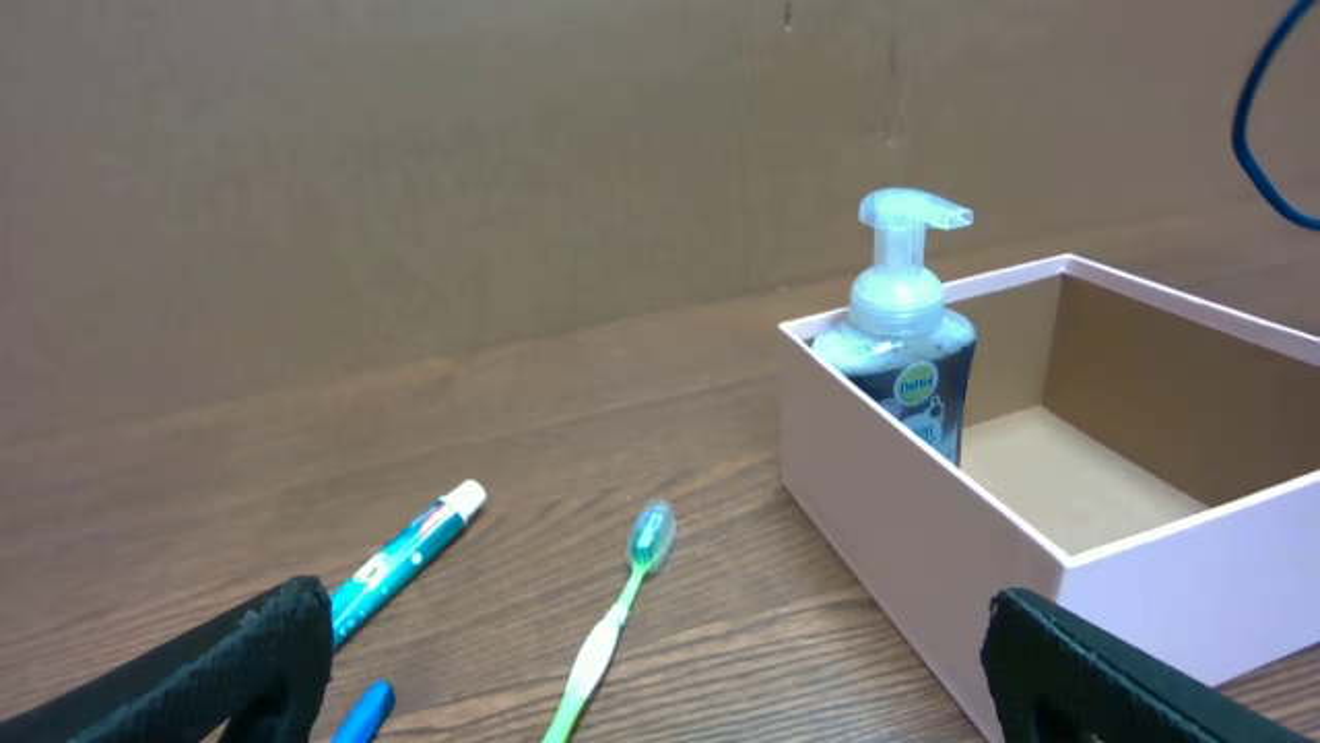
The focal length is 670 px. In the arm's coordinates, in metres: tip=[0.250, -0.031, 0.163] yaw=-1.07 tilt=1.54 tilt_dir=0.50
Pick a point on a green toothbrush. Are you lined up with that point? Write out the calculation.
Green toothbrush: pixel (656, 525)
Where the gripper would land if it went straight down: below the image
Offset right in the image ≈ -0.019 m
Offset up in the image ≈ 0.199 m
Image right, in the arm's axes = (cos(yaw), sin(yaw)) = (cos(-1.07), sin(-1.07)) = (0.480, -0.877)
Image up, in the arm's axes = (-sin(yaw), cos(yaw)) = (0.877, 0.480)
Move = offset right × image right + offset up × image up = -0.019 × (0.480, -0.877) + 0.199 × (0.877, 0.480) = (0.165, 0.112) m
Target = tip + move = (0.250, -0.031) + (0.165, 0.112) = (0.415, 0.081) m
Distance to move = √(0.165² + 0.112²) = 0.199 m
Lined up (within 0.02 m)? 0.199 ≥ 0.02, so no
